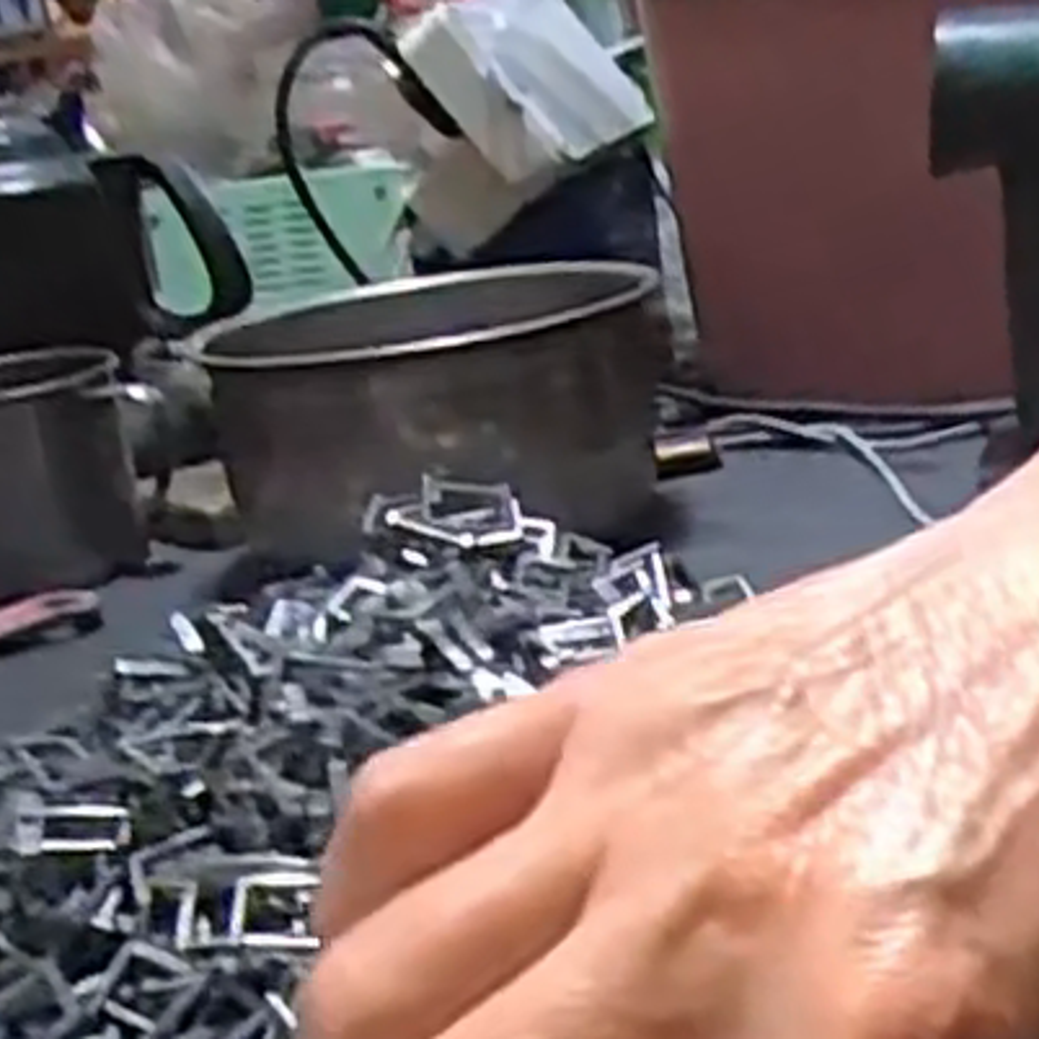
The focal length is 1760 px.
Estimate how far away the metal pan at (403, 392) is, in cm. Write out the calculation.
Edges: (211, 404), (669, 364)
Physical span ≈ 16.6 cm
Apparent span = sqrt((669 - 211)^2 + (404 - 364)^2) = 460 px
Depth = focal length * physical span / apparent span = 1760 * 16.6 / 460 = 63.5 cm
